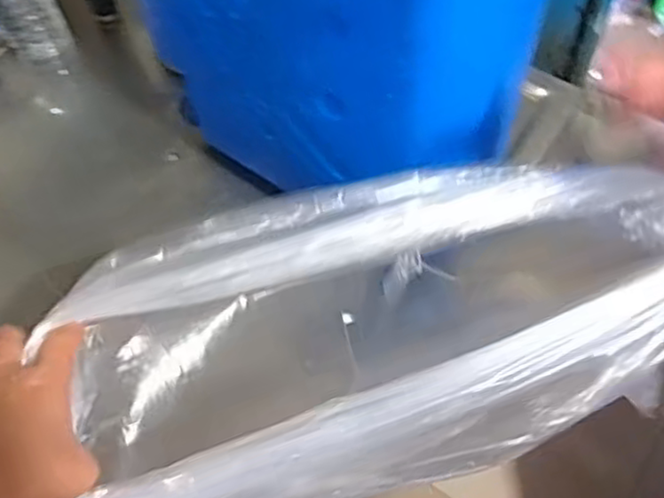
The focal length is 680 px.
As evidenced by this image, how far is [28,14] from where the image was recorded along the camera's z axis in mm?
806

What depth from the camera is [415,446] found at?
1.184 feet

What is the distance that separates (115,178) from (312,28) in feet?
1.77

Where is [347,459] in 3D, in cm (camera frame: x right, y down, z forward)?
(0.9, 11.3, 36.4)

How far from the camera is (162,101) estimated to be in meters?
0.91

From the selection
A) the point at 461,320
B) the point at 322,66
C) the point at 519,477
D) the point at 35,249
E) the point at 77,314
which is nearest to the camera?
the point at 77,314

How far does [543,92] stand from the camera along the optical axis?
0.77 meters

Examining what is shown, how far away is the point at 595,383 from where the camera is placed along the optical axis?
349 millimetres

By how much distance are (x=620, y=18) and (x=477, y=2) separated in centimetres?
192.4

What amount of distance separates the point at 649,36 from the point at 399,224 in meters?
2.03

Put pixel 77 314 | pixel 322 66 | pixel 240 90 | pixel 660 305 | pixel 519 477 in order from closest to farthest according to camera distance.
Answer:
1. pixel 660 305
2. pixel 77 314
3. pixel 322 66
4. pixel 240 90
5. pixel 519 477

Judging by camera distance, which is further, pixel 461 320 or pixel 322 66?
pixel 461 320

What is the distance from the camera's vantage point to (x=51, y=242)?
891mm

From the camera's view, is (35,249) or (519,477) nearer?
(35,249)

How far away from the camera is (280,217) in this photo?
1.405 ft

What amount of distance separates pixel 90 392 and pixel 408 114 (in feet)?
0.89

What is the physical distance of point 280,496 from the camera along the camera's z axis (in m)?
0.37

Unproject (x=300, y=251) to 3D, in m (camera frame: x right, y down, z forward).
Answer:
(-0.017, 0.002, 0.400)

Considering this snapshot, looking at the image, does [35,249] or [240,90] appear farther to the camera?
[35,249]

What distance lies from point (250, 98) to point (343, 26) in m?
0.17

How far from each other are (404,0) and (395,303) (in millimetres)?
222

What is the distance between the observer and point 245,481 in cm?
37.0

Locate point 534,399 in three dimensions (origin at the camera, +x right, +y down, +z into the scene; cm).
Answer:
(10.7, 8.0, 35.0)
